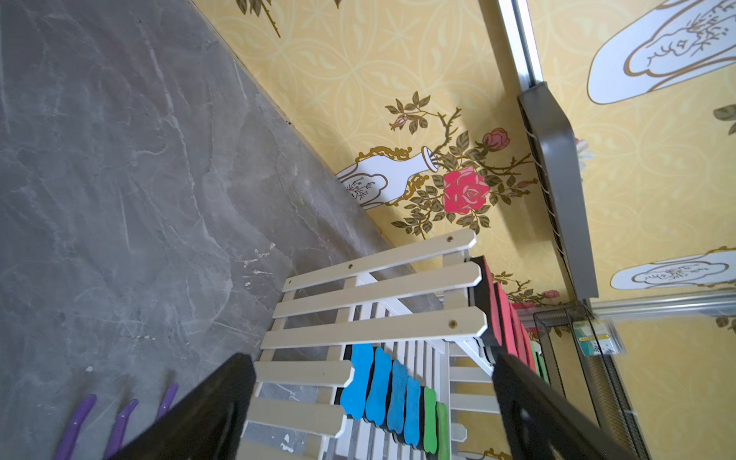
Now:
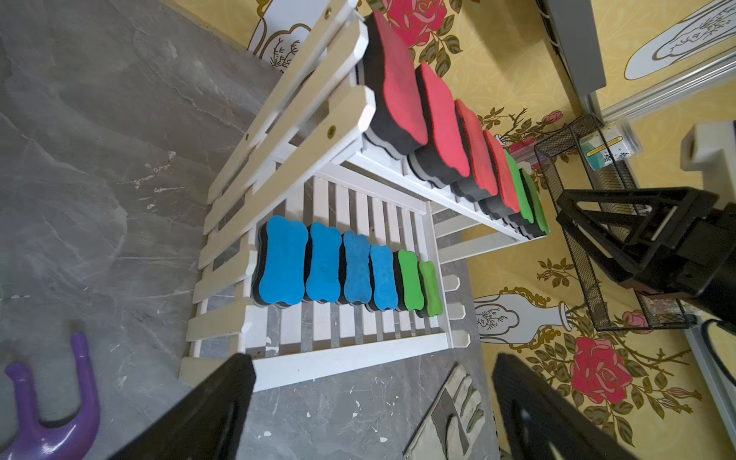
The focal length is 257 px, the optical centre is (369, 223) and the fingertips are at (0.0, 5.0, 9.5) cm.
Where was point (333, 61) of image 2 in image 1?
[453, 276]
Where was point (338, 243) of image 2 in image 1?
[389, 369]
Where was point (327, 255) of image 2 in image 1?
[381, 379]
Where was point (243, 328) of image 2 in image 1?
[337, 434]
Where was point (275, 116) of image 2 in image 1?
[383, 269]
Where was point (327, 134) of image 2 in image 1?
[448, 323]
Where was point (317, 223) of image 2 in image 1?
[379, 348]
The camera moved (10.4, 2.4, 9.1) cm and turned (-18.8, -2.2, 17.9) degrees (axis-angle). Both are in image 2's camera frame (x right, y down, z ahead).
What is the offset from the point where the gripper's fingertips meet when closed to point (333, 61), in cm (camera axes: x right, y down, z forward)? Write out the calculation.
Match in image 1: (453, 276)
Lens distortion: small
Without the rotation = (453, 276) rotated by (18.8, 2.2, -17.9) degrees = (464, 162)
Shift in x = 464 − 333 = 131 px
Pixels from centre = 464 − 369 = 95 px
Depth = (focal length × move right − pixels from centre × move ahead) / shift = (257 × 10.4 − 95 × 9.1) / 131 = (2672.8 − 864.5) / 131 = 1808.3 / 131 = 13.8 cm
Right of the camera ≈ -1.9 cm
Down from the camera ≈ -8.2 cm
Offset = (right, down, depth) − fingertips = (-1.9, -8.2, 13.8) − (0.0, 5.0, 9.5) = (-1.9, -13.2, 4.3) cm
Would closing now pinch that exact spot? no
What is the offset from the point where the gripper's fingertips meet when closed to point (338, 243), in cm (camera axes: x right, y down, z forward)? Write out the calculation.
Match in image 1: (389, 369)
Lens distortion: small
Without the rotation = (389, 369) rotated by (18.8, 2.2, -17.9) degrees = (423, 261)
Shift in x = 423 − 338 = 85 px
Pixels from centre = 423 − 369 = 54 px
Depth = (focal length × move right − pixels from centre × move ahead) / shift = (257 × 10.4 − 54 × 9.1) / 85 = (2672.8 − 491.4) / 85 = 2181.4 / 85 = 25.7 cm
Right of the camera = (x − centre x) × depth / focal length = (338 − 369) × 25.7 / 257 = -3.1 cm
Down from the camera = (y − centre y) × depth / focal length = (243 − 223) × 25.7 / 257 = 2.0 cm
Offset = (right, down, depth) − fingertips = (-3.1, 2.0, 25.7) − (0.0, 5.0, 9.5) = (-3.1, -3.0, 16.2) cm
Would closing now pinch that exact spot? no
